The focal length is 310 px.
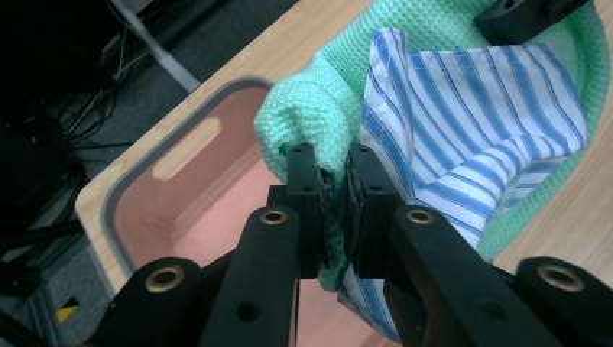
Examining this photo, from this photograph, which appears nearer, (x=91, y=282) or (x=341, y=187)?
(x=341, y=187)

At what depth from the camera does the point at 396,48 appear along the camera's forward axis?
106mm

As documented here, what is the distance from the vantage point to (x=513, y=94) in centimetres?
11.2

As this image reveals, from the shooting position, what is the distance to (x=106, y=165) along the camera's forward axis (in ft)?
4.66

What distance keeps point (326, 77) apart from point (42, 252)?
1.61 m

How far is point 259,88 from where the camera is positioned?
11.93 inches

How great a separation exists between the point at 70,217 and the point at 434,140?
5.226 feet

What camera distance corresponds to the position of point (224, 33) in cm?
163.2

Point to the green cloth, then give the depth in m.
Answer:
(326, 109), 0.097 m

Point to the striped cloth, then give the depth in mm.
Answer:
[470,114], 112 mm

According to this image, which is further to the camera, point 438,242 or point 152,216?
point 152,216

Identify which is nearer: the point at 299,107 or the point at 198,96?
the point at 299,107

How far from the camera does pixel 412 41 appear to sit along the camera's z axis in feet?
0.37

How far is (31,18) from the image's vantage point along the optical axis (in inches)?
45.03

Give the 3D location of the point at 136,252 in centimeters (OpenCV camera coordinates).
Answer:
(-14.3, 6.8, 26.5)

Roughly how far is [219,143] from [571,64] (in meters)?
0.29

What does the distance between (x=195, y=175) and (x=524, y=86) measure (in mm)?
297

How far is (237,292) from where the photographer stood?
0.174ft

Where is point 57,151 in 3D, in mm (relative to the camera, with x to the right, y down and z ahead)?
(-1063, -93, 1329)
